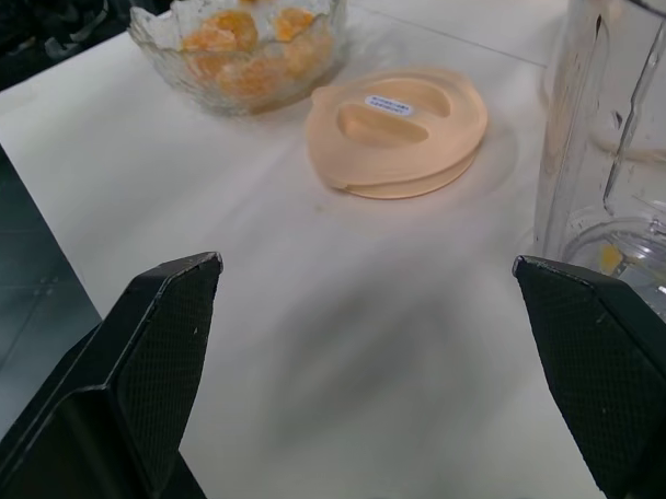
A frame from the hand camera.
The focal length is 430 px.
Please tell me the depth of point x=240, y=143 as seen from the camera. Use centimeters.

About 34.8 centimeters.

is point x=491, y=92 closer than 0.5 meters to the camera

Yes.

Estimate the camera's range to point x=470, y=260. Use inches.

About 9.5 inches.

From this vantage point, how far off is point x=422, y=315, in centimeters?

About 22.5 centimeters.

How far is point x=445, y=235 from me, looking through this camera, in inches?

About 10.0 inches.

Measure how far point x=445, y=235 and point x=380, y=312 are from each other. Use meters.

About 0.063 meters.

